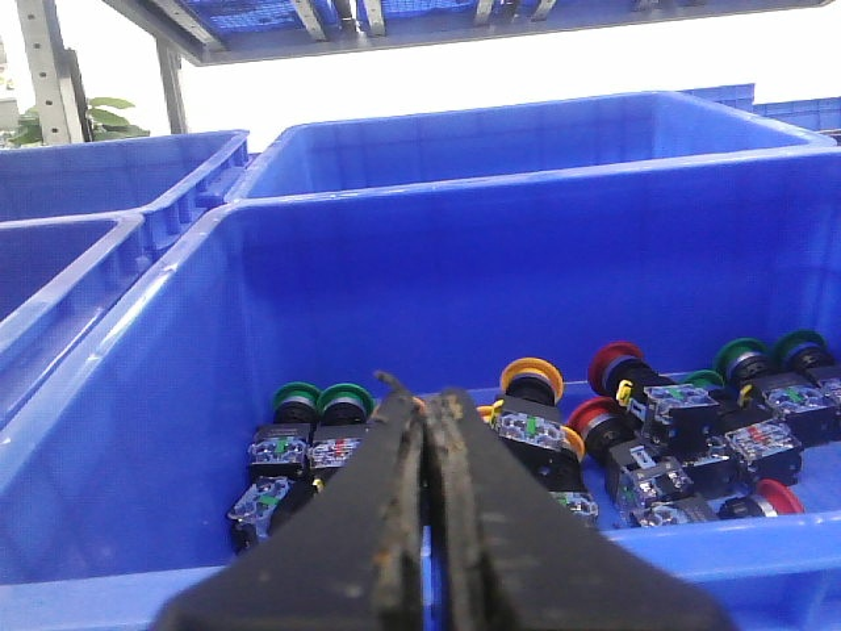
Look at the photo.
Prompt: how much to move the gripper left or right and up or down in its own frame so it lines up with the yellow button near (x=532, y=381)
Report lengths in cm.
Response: Right: 7.0 centimetres; down: 11.5 centimetres

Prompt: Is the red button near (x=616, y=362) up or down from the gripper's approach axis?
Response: Down

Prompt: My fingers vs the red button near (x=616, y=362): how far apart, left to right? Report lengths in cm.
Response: Right: 12.5 centimetres

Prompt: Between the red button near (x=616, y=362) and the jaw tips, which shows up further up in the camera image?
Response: The red button near (x=616, y=362)

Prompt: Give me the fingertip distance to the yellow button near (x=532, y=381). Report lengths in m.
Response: 0.279 metres

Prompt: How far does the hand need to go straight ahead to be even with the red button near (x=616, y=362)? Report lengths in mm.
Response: 263 millimetres

